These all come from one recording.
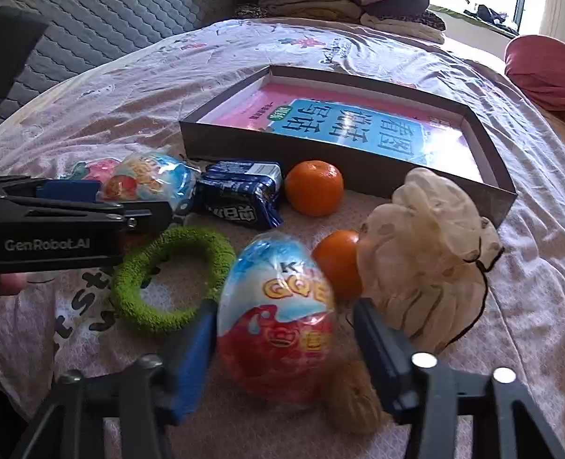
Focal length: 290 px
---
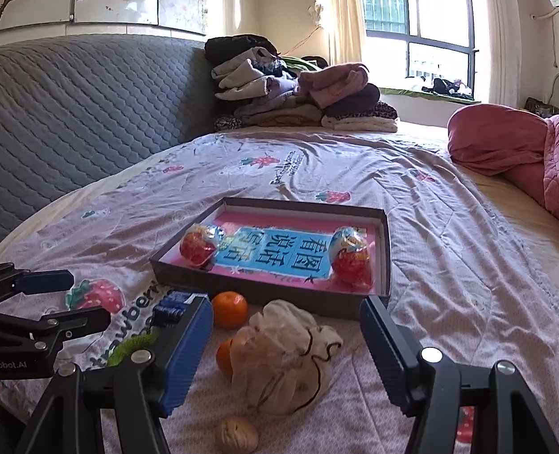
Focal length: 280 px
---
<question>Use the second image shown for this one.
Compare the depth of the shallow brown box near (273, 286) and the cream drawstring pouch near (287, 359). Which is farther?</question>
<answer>shallow brown box</answer>
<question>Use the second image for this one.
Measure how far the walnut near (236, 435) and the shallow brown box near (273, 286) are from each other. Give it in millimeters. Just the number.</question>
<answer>161</answer>
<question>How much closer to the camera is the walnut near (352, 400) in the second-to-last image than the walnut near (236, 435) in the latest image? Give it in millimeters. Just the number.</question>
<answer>52</answer>
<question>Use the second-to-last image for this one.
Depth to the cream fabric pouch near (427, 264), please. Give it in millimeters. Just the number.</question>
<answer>121</answer>
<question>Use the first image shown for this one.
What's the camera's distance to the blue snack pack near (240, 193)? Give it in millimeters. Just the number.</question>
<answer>173</answer>
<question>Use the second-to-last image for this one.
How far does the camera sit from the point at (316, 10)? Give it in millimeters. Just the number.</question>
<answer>1027</answer>
